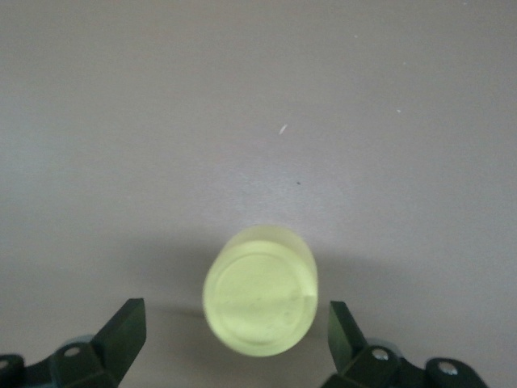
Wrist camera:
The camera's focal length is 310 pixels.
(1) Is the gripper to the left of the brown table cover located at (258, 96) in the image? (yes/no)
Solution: Yes.
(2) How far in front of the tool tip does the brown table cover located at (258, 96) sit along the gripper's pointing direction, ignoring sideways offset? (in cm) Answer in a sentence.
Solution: Looking down the gripper's axis, the fingertips are behind the brown table cover located at (258, 96) by 10.0 cm.
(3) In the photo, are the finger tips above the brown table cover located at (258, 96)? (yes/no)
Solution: No.
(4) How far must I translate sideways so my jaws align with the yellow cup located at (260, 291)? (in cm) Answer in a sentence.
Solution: Laterally, the yellow cup located at (260, 291) lies away from the gripper tips by 1.1 cm right.
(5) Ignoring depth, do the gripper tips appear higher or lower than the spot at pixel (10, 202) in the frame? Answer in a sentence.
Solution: The gripper tips are lower in the frame.
